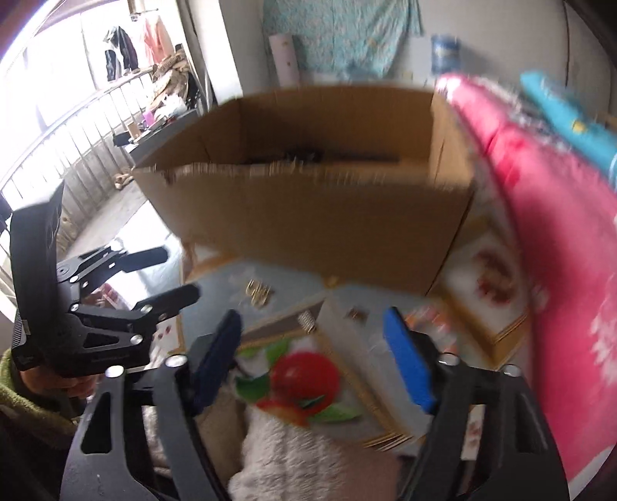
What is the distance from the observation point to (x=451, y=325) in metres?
0.147

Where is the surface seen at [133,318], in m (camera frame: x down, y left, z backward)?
(0.038, 0.107, -0.105)

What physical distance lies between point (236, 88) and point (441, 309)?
6.582ft

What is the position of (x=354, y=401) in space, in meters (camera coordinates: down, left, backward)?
(0.094, -0.025, -0.129)

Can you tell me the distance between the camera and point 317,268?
0.177m

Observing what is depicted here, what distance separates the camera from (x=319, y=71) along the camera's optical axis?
1665 millimetres

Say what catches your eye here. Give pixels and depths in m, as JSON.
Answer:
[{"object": "coil", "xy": [307, 320], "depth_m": 0.171}, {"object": "fuzzy white cloth", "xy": [293, 455], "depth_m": 0.109}, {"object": "cardboard box", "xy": [309, 216], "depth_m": 0.131}]

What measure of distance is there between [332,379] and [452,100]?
0.728 meters

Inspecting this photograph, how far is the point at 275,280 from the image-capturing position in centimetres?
19.7

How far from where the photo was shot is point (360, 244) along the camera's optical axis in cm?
13.7

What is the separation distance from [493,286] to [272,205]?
18.4 centimetres

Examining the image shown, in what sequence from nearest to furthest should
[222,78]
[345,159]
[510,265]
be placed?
[510,265] < [345,159] < [222,78]

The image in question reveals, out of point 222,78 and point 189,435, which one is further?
point 222,78

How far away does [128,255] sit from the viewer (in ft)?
0.519

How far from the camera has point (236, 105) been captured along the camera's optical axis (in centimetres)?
29.5

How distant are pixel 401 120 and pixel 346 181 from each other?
0.217 meters

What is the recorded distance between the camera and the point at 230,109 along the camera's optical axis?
28.6 cm

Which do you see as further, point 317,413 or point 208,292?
point 208,292
